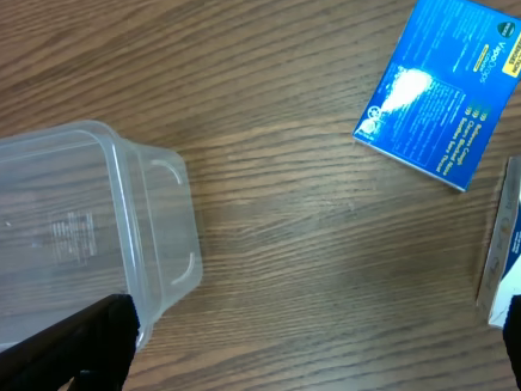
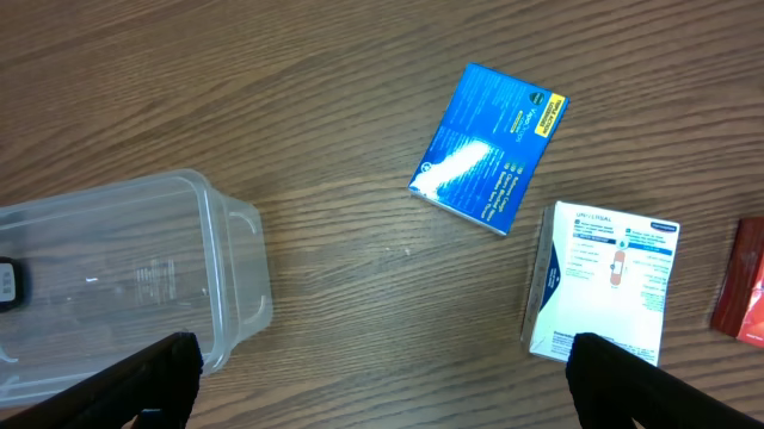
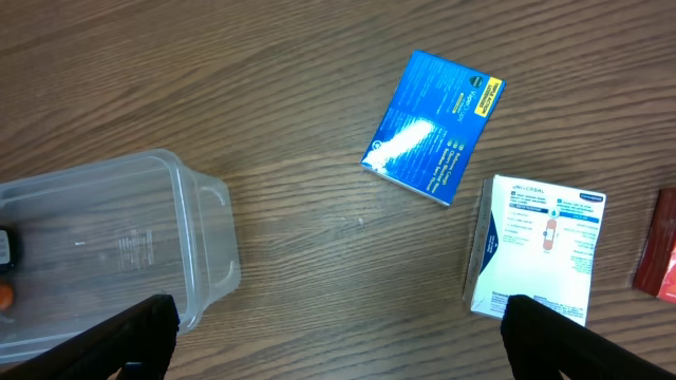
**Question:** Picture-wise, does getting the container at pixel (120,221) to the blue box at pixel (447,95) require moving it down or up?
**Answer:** up

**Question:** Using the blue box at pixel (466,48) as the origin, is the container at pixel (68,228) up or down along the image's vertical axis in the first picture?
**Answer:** down

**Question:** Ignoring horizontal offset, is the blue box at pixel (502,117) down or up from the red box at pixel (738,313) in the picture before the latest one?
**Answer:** up

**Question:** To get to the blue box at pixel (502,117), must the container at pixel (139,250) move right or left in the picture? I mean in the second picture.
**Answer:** right

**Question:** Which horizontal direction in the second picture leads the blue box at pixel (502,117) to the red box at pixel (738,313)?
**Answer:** right

